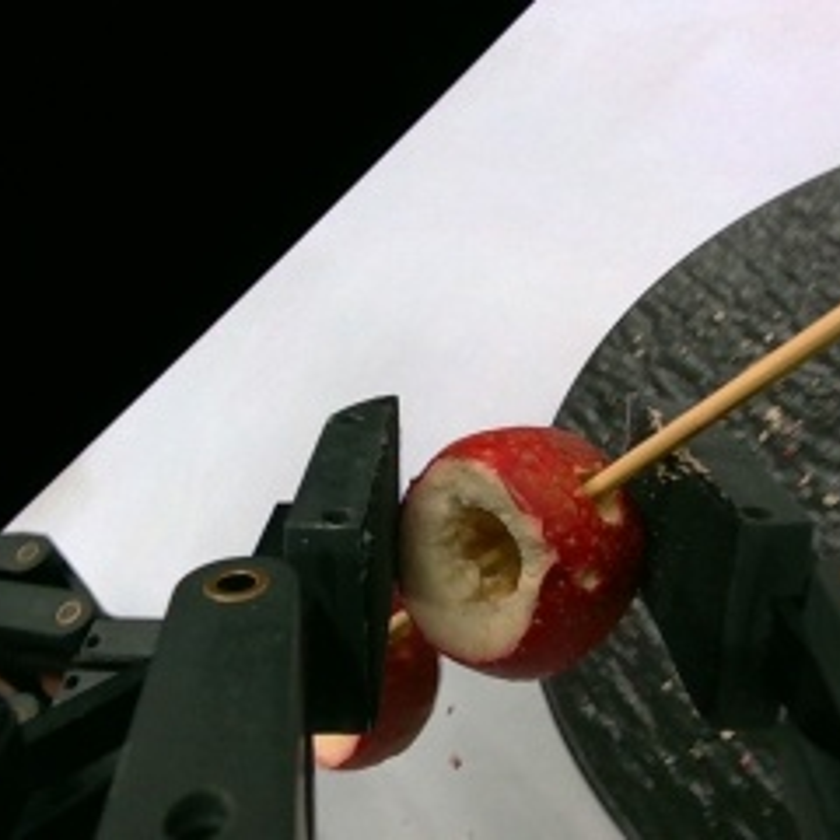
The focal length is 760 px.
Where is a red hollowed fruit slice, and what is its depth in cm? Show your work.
Position in the image: (519, 551)
Endpoints: (521, 428), (521, 677)
Span in pixels = 677 - 428 = 249 px
Real span ≈ 2.9 cm
Distance = focal length × real span / span in pixels = 760 × 2.9 / 249 = 8.9 cm
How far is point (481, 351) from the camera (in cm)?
30.7
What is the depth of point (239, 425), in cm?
38.0
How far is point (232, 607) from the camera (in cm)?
6.6
